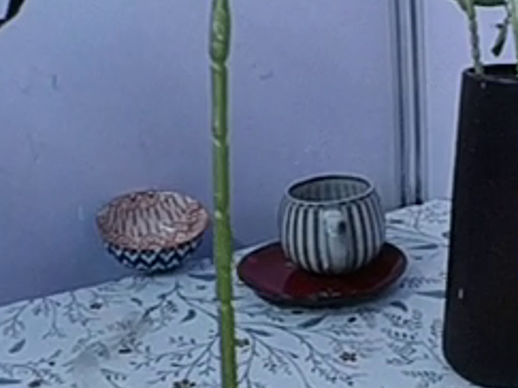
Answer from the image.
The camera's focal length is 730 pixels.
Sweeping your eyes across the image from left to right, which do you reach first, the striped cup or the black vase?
the striped cup
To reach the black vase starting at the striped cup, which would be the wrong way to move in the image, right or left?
left
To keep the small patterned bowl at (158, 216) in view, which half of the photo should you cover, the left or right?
right
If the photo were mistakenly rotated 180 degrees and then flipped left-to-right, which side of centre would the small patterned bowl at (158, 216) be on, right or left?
left
